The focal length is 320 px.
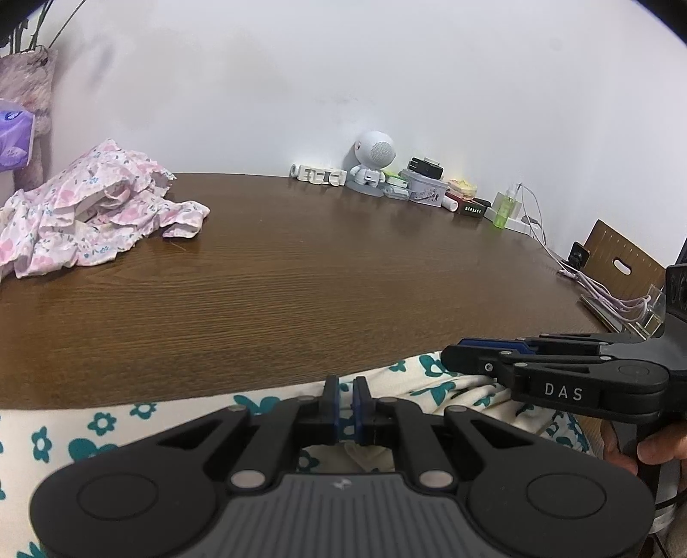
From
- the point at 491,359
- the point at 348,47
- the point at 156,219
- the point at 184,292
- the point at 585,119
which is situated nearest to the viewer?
the point at 491,359

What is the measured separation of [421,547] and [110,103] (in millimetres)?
638

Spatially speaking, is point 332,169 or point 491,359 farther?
point 332,169

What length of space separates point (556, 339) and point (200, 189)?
0.48m

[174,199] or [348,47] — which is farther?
[348,47]

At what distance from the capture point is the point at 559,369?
0.431 feet

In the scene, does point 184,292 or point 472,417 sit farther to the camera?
point 184,292

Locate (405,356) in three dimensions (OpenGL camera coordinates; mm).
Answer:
(45, -33, -226)

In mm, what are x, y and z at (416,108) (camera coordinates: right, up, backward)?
(168, 466, -615)

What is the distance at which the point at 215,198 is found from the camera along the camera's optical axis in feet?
1.31

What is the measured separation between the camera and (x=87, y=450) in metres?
0.09

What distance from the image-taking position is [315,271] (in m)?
0.29

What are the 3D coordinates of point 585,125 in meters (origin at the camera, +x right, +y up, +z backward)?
(1.000, 0.767, -0.861)

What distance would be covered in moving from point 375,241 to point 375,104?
38.8cm

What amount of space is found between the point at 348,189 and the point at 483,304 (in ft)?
1.29

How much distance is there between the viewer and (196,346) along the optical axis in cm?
18.0

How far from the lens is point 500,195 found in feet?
2.55

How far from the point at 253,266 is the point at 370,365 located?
0.455 ft

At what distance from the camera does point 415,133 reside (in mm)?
656

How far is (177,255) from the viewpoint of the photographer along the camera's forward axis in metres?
0.26

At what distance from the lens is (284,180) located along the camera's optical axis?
554 mm

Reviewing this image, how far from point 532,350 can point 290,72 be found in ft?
1.92

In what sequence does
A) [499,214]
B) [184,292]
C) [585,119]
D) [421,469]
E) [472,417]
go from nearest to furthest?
1. [421,469]
2. [472,417]
3. [184,292]
4. [499,214]
5. [585,119]
